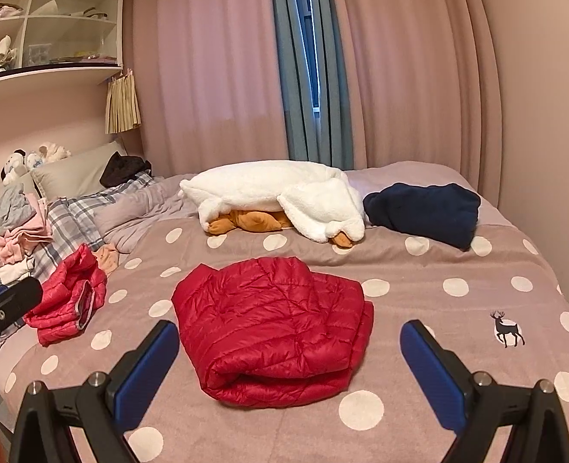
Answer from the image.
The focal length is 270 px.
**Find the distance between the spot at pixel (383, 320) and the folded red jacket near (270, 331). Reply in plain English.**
Close to 24.8 centimetres.

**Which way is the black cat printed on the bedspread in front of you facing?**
The black animal printed on the bedspread is a deer with antlers, not a cat.

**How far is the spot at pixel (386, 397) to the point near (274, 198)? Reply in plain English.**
They're about 60.8 centimetres apart.

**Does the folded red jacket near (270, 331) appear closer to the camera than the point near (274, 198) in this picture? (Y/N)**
Y.

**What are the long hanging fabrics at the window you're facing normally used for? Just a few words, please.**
Blocking light and giving privacy

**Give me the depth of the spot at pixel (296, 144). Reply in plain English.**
The depth is 139.7 centimetres.

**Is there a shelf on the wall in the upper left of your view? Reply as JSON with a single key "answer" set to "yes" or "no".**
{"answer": "yes"}

